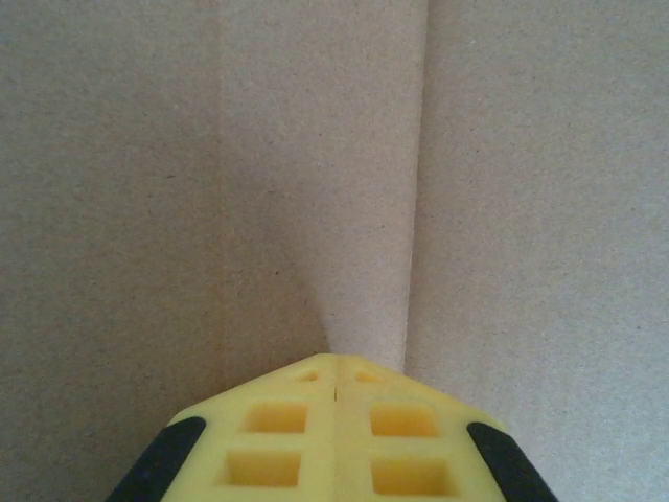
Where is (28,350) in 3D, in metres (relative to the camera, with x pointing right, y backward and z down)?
(-0.046, -0.061, 0.015)

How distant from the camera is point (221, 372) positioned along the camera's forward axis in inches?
3.16

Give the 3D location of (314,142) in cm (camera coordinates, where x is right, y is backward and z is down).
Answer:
(-0.4, -8.4, -2.2)

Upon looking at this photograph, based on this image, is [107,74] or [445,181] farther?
[445,181]

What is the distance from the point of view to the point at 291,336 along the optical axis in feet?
0.290

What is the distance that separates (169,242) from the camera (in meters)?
0.071

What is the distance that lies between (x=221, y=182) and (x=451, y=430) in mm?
56

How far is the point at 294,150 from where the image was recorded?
8.2cm

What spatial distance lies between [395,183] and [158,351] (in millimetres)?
62

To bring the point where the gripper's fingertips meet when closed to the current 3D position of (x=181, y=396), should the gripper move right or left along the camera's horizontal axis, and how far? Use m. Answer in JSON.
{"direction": "left", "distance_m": 0.030}

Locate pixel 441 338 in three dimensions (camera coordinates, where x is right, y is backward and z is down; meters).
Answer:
(0.028, -0.106, 0.023)

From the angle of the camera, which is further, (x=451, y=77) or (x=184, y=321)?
(x=451, y=77)

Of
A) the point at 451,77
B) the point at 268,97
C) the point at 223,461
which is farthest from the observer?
the point at 451,77

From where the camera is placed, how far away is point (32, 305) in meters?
0.061

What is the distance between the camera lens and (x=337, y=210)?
90 millimetres

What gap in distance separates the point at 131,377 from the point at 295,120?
0.056 m

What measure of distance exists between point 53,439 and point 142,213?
39mm

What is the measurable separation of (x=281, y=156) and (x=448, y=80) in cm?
4.7

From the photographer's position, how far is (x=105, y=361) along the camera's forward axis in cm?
6.8

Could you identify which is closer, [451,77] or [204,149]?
[204,149]

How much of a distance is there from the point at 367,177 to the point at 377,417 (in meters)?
0.051

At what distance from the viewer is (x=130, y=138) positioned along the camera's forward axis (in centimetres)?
6.5

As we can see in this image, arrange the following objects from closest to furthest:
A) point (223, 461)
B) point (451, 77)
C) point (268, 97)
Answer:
point (223, 461) < point (268, 97) < point (451, 77)

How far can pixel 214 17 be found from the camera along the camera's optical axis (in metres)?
0.069

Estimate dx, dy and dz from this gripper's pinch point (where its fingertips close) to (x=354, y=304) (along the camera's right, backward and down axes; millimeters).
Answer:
(4, -2, -17)

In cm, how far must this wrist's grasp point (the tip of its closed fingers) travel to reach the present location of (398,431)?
2.6
